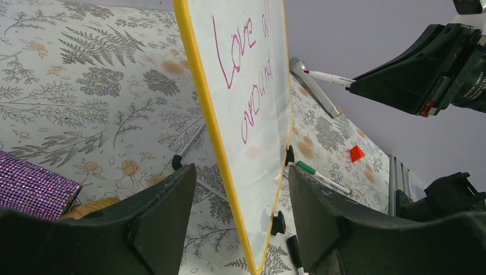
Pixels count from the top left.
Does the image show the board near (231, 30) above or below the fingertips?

Above.

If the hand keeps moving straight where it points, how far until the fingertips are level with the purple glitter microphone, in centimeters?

0.8 cm.

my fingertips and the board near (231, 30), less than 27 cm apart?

Yes.

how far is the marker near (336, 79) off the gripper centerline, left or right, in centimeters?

Right by 11.9 cm.

